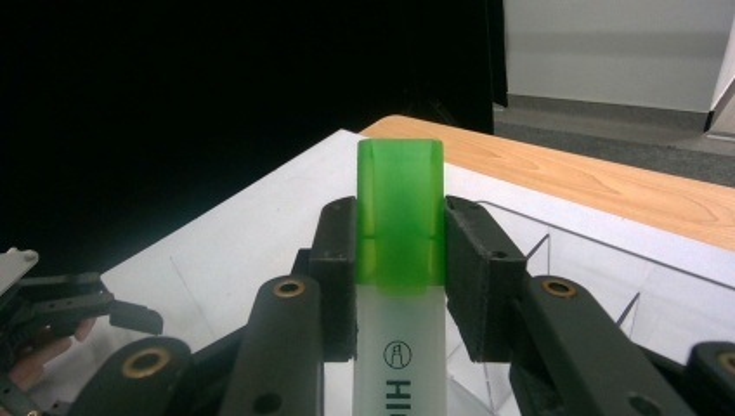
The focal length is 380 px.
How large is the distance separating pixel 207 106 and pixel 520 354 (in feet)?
3.074

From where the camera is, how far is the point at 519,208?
0.344m

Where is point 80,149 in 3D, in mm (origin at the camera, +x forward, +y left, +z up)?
(731, 560, 113)

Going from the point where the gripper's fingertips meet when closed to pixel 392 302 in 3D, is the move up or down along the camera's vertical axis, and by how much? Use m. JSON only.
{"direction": "down", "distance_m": 0.017}

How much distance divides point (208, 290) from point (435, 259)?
0.327 metres

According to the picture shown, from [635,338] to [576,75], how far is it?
1.605 m

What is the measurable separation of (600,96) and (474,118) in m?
0.541

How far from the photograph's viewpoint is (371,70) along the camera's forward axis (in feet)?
4.036

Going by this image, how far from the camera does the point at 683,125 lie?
1352 millimetres

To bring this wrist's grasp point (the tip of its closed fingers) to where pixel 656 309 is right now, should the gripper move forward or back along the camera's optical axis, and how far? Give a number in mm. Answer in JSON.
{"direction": "forward", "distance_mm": 128}

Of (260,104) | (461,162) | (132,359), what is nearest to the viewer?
(132,359)

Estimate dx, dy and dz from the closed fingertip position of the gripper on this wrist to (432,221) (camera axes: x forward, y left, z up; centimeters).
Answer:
(-1.4, -0.8, 0.3)

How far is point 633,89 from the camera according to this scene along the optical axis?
55.53 inches

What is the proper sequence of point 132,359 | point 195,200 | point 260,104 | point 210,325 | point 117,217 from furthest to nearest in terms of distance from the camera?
point 260,104
point 195,200
point 117,217
point 210,325
point 132,359

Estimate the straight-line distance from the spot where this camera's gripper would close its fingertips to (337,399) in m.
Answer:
0.181

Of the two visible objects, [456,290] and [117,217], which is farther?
[117,217]

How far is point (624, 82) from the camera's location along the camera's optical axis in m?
1.417

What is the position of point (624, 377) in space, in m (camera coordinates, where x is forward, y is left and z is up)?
(0.051, -0.035, -0.023)

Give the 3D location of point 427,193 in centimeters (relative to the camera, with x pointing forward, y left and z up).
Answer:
(9.9, -1.6, 0.4)

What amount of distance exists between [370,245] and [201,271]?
1.137 ft

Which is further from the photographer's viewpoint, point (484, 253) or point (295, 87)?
point (295, 87)

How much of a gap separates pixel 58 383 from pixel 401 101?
1.252m

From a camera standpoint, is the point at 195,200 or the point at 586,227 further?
the point at 195,200

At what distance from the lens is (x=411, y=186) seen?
0.099 metres

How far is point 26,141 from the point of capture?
0.677 meters

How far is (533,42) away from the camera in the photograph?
158.3cm

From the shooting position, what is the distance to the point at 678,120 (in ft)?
4.444
